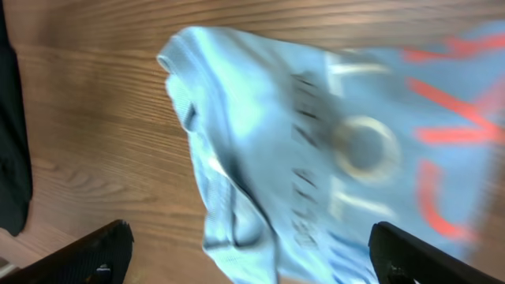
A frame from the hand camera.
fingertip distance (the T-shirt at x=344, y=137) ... 13.5 cm
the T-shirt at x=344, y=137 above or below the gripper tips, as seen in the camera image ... above
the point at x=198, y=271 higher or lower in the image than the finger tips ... lower
